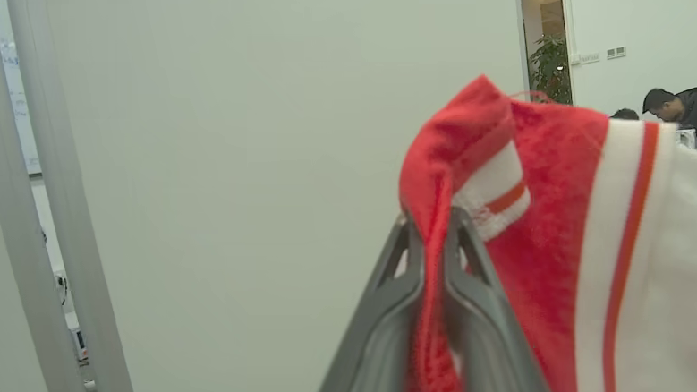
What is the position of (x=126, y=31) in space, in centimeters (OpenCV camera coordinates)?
(-26.9, -20.2, 57.7)

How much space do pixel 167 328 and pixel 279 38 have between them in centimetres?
44.6

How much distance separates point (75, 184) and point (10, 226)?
0.074m

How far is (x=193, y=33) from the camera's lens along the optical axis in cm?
62.4

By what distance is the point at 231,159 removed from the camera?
2.144 feet

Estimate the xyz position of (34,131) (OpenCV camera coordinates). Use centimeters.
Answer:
(-33.9, -7.1, 52.2)

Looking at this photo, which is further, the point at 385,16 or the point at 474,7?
the point at 474,7

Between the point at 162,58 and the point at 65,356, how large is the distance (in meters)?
0.374

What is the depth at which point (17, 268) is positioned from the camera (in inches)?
20.22

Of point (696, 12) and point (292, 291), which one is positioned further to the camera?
point (696, 12)

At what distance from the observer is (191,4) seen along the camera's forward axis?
0.623m

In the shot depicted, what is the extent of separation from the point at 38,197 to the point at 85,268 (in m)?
0.093

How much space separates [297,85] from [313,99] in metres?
0.035

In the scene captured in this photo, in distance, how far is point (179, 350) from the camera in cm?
60.7

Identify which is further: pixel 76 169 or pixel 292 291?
pixel 292 291

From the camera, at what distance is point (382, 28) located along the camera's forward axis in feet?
2.719

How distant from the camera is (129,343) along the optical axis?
22.58 inches

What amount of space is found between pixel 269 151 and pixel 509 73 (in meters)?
0.713

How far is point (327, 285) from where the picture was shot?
2.436ft

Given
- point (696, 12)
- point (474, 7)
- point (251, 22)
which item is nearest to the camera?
point (251, 22)

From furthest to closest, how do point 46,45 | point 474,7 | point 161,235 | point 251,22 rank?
1. point 474,7
2. point 251,22
3. point 161,235
4. point 46,45

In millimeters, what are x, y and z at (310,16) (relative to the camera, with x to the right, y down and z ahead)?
(-61, -294, 734)

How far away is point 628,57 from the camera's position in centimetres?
310.3
